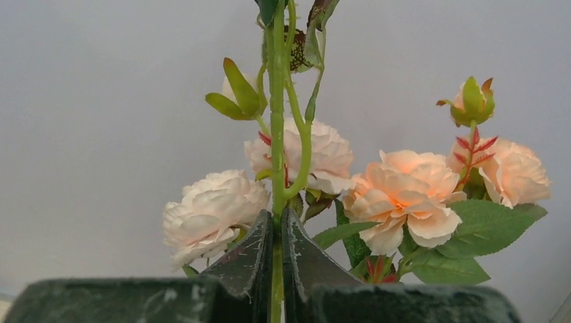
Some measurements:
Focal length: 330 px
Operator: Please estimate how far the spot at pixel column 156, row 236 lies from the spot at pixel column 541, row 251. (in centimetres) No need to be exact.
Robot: roughly 51 cm
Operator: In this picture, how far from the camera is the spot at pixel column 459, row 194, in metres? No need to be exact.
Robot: roughly 0.19 m
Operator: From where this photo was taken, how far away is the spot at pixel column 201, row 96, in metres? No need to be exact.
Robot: roughly 0.39 m
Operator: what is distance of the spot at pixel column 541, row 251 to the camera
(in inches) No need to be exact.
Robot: roughly 15 in
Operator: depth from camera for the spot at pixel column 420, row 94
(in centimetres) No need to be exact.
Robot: roughly 35 cm
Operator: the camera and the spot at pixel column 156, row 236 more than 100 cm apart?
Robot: no
